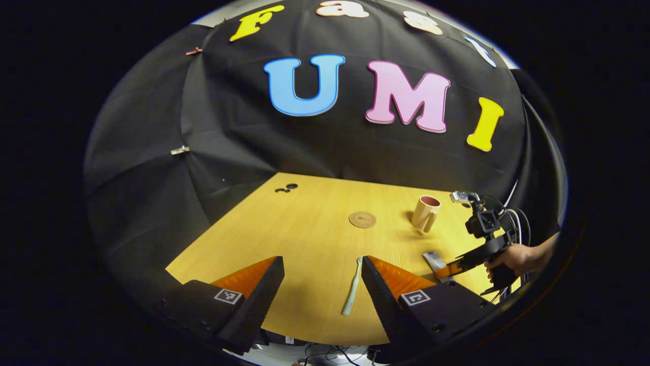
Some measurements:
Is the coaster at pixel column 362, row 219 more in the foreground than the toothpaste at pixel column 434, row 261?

no

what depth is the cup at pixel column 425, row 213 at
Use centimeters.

43.4 cm

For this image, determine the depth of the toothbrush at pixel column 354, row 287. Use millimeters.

273 mm

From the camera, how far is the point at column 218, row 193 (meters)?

0.656 m

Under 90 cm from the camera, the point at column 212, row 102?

yes

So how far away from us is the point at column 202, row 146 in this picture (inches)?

22.2 in

